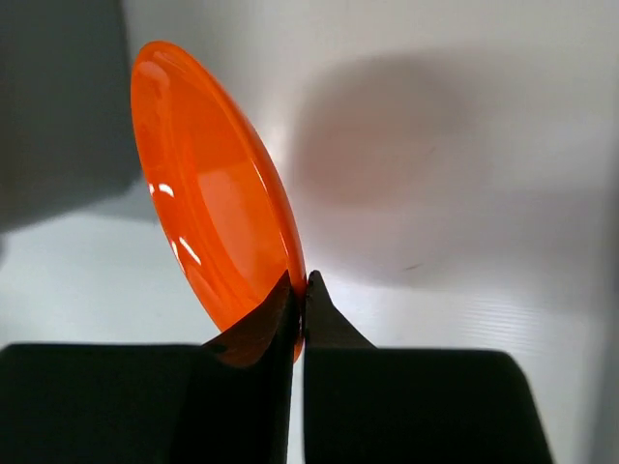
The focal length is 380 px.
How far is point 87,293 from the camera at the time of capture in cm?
42.5

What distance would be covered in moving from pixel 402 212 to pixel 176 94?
16.5 centimetres

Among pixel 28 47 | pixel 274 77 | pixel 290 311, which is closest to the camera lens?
pixel 290 311

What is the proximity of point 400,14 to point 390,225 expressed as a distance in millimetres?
137

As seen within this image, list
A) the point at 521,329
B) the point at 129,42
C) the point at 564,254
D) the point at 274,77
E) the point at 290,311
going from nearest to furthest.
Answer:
the point at 290,311
the point at 564,254
the point at 521,329
the point at 274,77
the point at 129,42

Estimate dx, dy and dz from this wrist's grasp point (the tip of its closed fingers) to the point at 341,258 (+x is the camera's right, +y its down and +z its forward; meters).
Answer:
(0.024, 0.003, 0.144)

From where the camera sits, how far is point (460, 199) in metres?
0.250

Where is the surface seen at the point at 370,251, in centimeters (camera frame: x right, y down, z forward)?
(3.9, 1.7, 28.3)

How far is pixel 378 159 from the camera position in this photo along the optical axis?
0.265 metres

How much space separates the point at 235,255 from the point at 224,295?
2.4 cm

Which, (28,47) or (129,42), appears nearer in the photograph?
(129,42)

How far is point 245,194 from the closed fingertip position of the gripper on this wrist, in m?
0.048

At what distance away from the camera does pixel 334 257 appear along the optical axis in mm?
296

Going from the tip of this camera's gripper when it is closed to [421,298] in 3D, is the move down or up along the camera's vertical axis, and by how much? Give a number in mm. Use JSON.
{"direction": "down", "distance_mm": 31}

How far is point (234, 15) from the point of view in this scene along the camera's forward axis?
0.281m

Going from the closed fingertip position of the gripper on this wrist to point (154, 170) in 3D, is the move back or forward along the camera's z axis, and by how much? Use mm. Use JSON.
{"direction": "forward", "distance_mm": 49}

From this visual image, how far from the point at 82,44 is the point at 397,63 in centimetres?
28.5

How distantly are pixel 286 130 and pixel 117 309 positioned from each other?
0.931 feet

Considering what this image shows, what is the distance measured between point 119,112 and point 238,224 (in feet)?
0.786

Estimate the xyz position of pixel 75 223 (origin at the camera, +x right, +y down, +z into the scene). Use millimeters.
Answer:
(-260, -6, 404)

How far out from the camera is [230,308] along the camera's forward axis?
0.196 meters

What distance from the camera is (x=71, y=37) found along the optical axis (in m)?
0.340

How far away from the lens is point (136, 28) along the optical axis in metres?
0.316

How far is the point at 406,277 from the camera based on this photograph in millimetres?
277

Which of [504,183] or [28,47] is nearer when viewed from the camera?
[504,183]

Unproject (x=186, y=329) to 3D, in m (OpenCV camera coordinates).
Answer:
(-0.132, 0.100, 0.377)

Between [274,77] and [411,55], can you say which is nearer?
[411,55]
